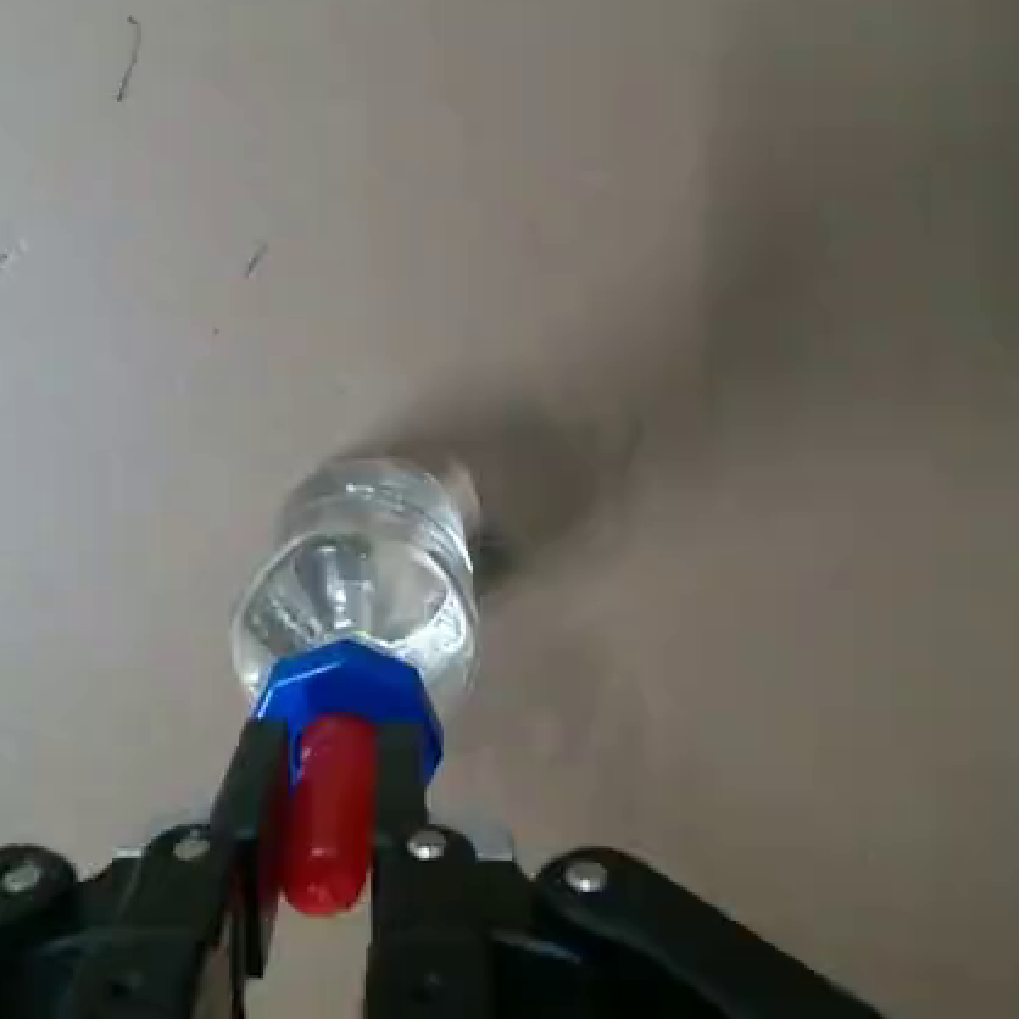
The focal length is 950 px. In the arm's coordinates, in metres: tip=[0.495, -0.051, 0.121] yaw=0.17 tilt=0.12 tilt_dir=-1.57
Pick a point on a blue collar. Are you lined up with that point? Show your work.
Blue collar: at (344, 686)
Where the gripper would land: (336, 768)
Error right in the image ≈ 0.002 m
Error up in the image ≈ 0.010 m
Image right, in the arm's axes = (cos(yaw), sin(yaw)) = (cos(0.17), sin(0.17)) = (0.986, 0.169)
Image up, in the arm's axes = (-sin(yaw), cos(yaw)) = (-0.169, 0.986)
Move = error right × image right + error up × image up = 0.002 × (0.986, 0.169) + 0.010 × (-0.169, 0.986) = (0.000, 0.010) m
Target = tip + move = (0.495, -0.051) + (0.000, 0.010) = (0.495, -0.041) m
Length of the move = √(0.000² + 0.010²) = 0.010 m
Lined up (within 0.02 m)? 0.010 < 0.02, so yes
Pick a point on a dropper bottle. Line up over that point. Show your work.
Dropper bottle: at (391, 542)
Where the gripper would land: (336, 768)
Error right in the image ≈ 0.009 m
Error up in the image ≈ 0.017 m
Image right, in the arm's axes = (cos(yaw), sin(yaw)) = (cos(0.17), sin(0.17)) = (0.986, 0.169)
Image up, in the arm's axes = (-sin(yaw), cos(yaw)) = (-0.169, 0.986)
Move = error right × image right + error up × image up = 0.009 × (0.986, 0.169) + 0.017 × (-0.169, 0.986) = (0.006, 0.018) m
Target = tip + move = (0.495, -0.051) + (0.006, 0.018) = (0.501, -0.033) m
Length of the move = √(0.006² + 0.018²) = 0.019 m
Already lined up (within 0.02 m)? 0.019 < 0.02, so yes
